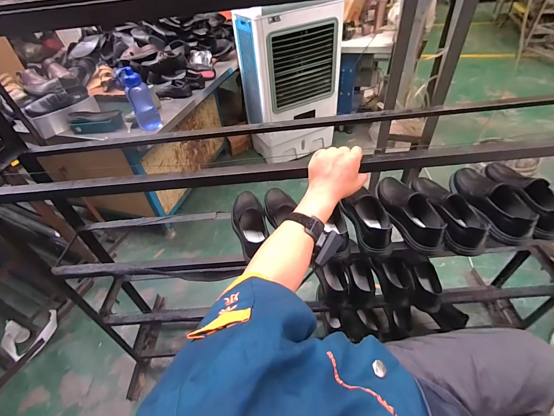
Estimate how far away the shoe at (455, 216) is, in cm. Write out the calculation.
Opposite edges: (412, 181), (483, 250)
True span across the view ~ 27.8 cm
Span in the image = sqrt((483 - 412)**2 + (250 - 181)**2) = 99 px
Focal length ~ 280 px
Distance = focal length * true span / span in the image = 280 * 27.8 / 99 = 78.6 cm
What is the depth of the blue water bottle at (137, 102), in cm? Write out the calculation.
Opposite edges: (126, 66), (154, 131)
True span across the view ~ 32.3 cm
Span in the image = sqrt((154 - 126)**2 + (131 - 66)**2) = 71 px
Distance = focal length * true span / span in the image = 280 * 32.3 / 71 = 127.4 cm
